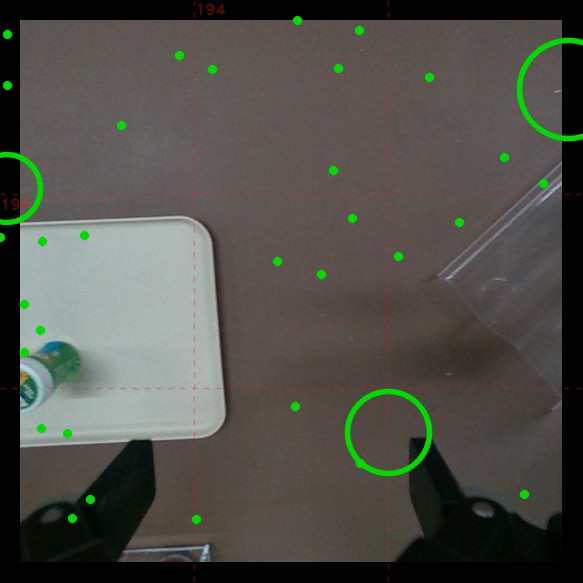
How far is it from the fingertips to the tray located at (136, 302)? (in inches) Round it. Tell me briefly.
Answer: approx 16 in
